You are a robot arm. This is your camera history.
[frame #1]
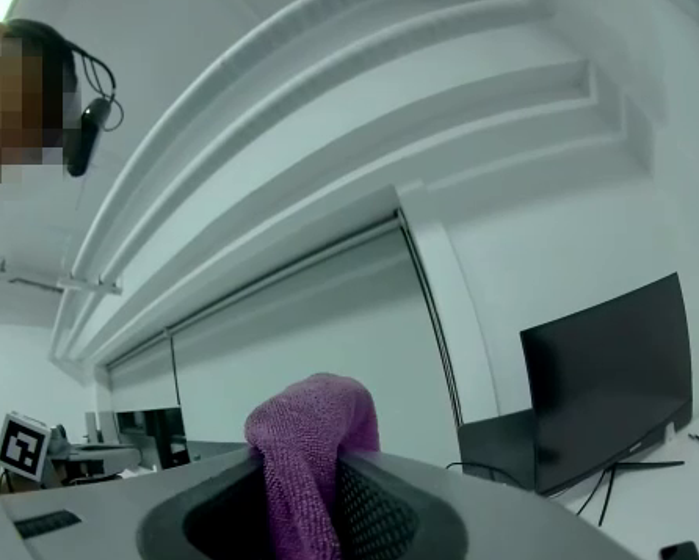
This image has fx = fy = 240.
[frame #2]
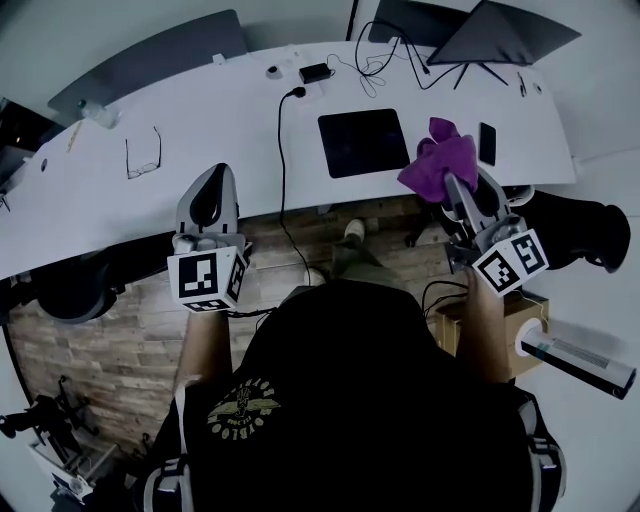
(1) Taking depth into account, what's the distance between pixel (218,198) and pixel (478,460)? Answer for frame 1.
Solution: 56.1 in
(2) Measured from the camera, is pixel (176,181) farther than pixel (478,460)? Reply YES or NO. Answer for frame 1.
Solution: YES
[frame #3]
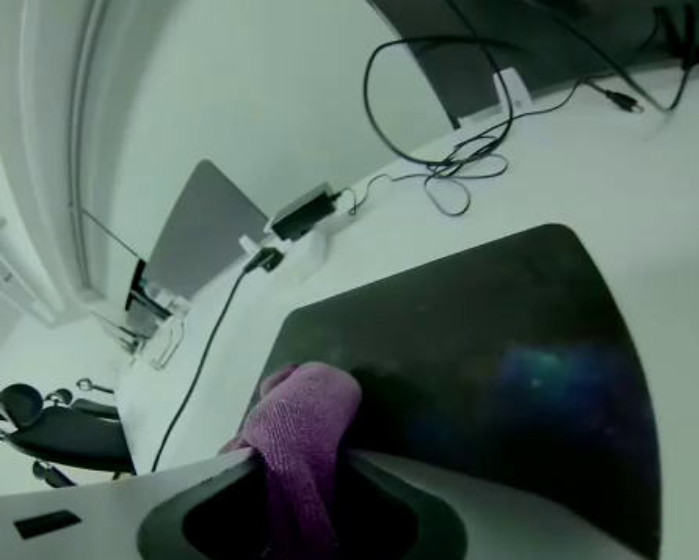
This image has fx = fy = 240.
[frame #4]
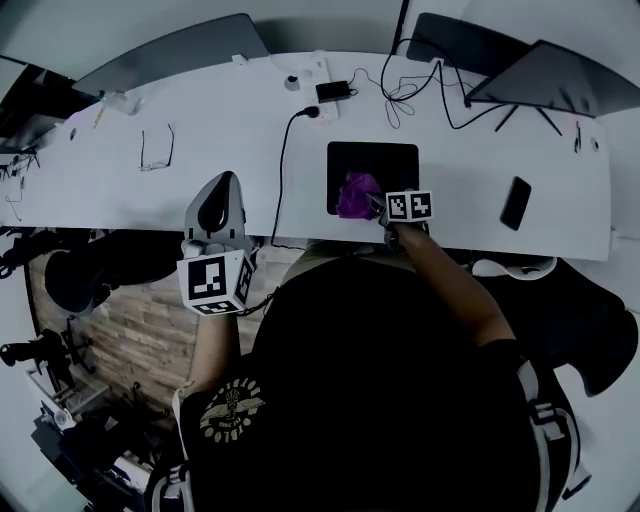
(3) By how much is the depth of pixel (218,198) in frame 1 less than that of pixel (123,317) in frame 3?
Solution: 39.9 in
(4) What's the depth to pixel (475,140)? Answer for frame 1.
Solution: 31.5 in
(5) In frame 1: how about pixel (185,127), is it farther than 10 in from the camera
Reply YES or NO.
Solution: YES
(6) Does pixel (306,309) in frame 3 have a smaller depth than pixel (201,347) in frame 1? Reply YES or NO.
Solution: YES
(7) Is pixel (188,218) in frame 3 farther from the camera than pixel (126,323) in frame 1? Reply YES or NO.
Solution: NO
